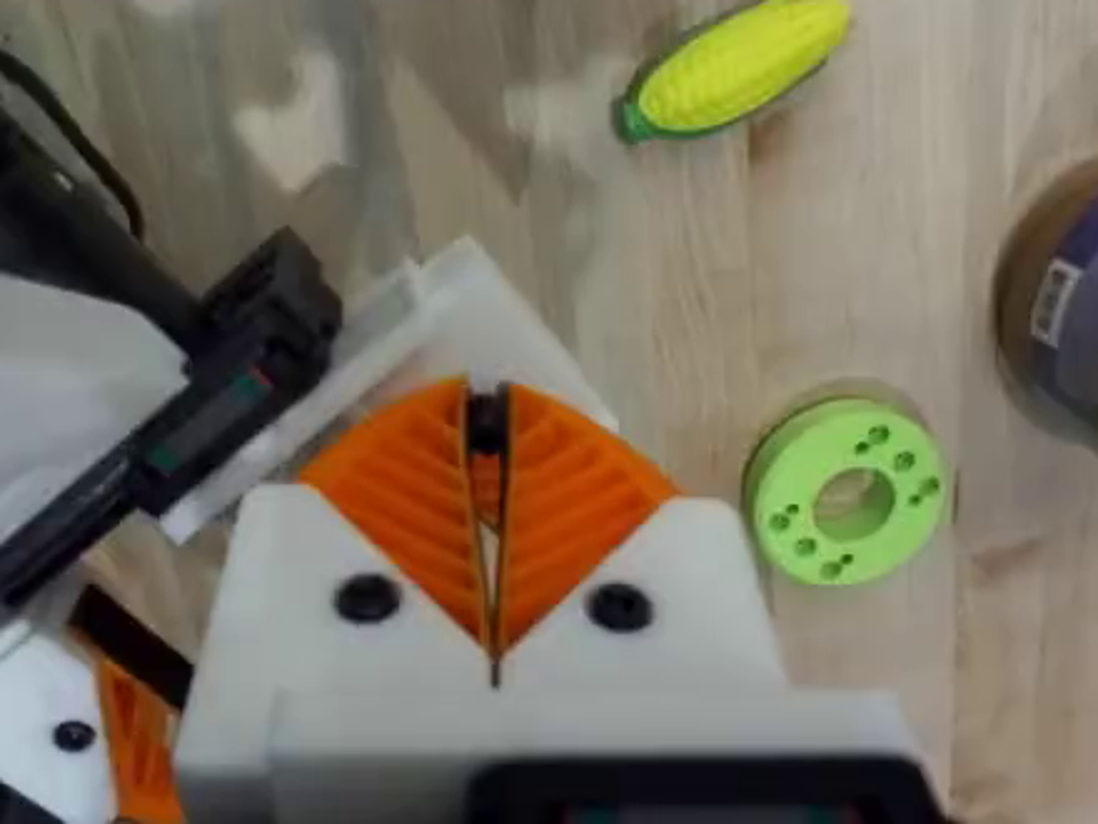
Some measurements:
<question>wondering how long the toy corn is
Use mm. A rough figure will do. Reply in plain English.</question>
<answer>It comes to about 92mm.</answer>
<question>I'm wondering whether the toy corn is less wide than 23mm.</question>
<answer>Nope.</answer>
